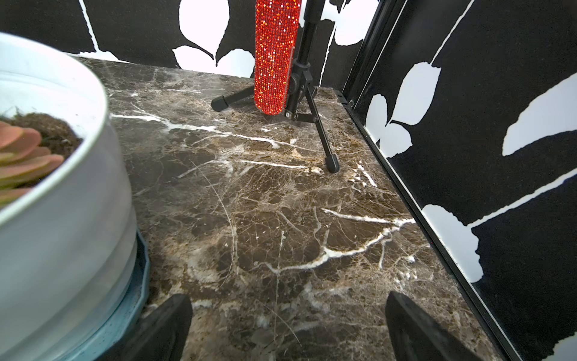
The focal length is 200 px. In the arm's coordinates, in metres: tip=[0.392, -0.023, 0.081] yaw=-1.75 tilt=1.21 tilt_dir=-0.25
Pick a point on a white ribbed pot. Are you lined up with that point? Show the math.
White ribbed pot: at (69, 227)
Where the gripper would land if it went straight down: (269, 330)
Gap right in the picture ≈ -0.078 m
Gap up in the picture ≈ 0.007 m
Picture right, in the arm's axes = (cos(yaw), sin(yaw)) = (cos(-1.75), sin(-1.75)) = (-0.178, -0.984)
Picture up, in the arm's axes = (-sin(yaw), cos(yaw)) = (0.984, -0.178)
Move = gap right * picture right + gap up * picture up = -0.078 * (-0.178, -0.984) + 0.007 * (0.984, -0.178) = (0.021, 0.076) m
Target = tip + move = (0.392, -0.023) + (0.021, 0.076) = (0.413, 0.053) m
Distance to move = sqrt(0.021^2 + 0.076^2) = 0.079 m
Lined up (within 0.02 m)? 0.079 >= 0.02, so no
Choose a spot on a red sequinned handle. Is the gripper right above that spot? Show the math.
Red sequinned handle: at (277, 13)
Where the gripper would land if it went straight down: (269, 330)
Gap right in the picture ≈ -0.021 m, ignoring height (the point only appears right of the landing spot because of the viewpoint)
Gap up in the picture ≈ 0.180 m
Picture right, in the arm's axes = (cos(yaw), sin(yaw)) = (cos(-1.75), sin(-1.75)) = (-0.178, -0.984)
Picture up, in the arm's axes = (-sin(yaw), cos(yaw)) = (0.984, -0.178)
Move = gap right * picture right + gap up * picture up = -0.021 * (-0.178, -0.984) + 0.180 * (0.984, -0.178) = (0.181, -0.011) m
Target = tip + move = (0.392, -0.023) + (0.181, -0.011) = (0.573, -0.034) m
Distance to move = sqrt(0.181^2 + (-0.011)^2) = 0.181 m
Lined up (within 0.02 m)? 0.181 >= 0.02, so no
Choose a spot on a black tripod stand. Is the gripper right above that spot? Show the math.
Black tripod stand: at (301, 88)
Where the gripper would land if it went straight down: (269, 330)
Gap right in the picture ≈ 0.020 m
Gap up in the picture ≈ 0.234 m
Picture right, in the arm's axes = (cos(yaw), sin(yaw)) = (cos(-1.75), sin(-1.75)) = (-0.178, -0.984)
Picture up, in the arm's axes = (-sin(yaw), cos(yaw)) = (0.984, -0.178)
Move = gap right * picture right + gap up * picture up = 0.020 * (-0.178, -0.984) + 0.234 * (0.984, -0.178) = (0.227, -0.061) m
Target = tip + move = (0.392, -0.023) + (0.227, -0.061) = (0.619, -0.084) m
Distance to move = sqrt(0.227^2 + (-0.061)^2) = 0.235 m
Lined up (within 0.02 m)? 0.235 >= 0.02, so no
